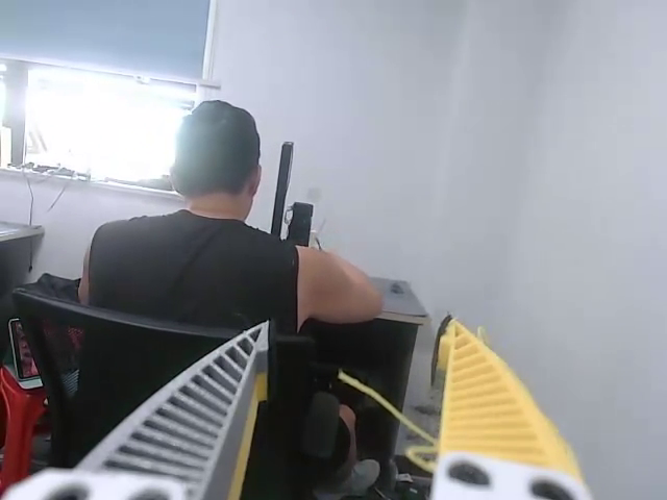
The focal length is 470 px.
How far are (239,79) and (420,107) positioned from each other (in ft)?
2.36

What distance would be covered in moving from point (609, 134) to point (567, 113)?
0.23 m

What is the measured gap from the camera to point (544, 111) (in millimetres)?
1510

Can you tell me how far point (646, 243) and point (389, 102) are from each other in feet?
3.57

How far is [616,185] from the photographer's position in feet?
3.66

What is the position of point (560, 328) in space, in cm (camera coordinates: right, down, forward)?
(63.3, 22.3, 126.8)

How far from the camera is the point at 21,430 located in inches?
41.41

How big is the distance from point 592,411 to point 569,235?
17.70 inches

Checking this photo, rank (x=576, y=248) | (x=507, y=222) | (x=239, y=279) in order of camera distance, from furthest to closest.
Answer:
(x=507, y=222) → (x=576, y=248) → (x=239, y=279)

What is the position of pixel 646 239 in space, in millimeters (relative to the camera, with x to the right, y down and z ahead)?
(679, -12, 995)

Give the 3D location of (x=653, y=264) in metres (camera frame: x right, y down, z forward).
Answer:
(0.674, 0.039, 0.966)

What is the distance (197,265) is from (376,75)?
1.32 meters

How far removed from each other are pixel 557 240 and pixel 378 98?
0.87m

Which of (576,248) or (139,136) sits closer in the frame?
(576,248)

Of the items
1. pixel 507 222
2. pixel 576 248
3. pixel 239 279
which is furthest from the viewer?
pixel 507 222

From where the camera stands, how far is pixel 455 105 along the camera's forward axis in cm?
173.8

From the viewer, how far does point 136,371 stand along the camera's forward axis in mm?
672

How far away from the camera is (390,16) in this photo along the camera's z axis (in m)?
1.80

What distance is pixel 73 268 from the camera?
2106mm

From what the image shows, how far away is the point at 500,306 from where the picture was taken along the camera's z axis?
1.62 m

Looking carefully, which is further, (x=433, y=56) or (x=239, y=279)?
(x=433, y=56)

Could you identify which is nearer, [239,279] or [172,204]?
[239,279]

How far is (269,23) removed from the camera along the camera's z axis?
1837mm
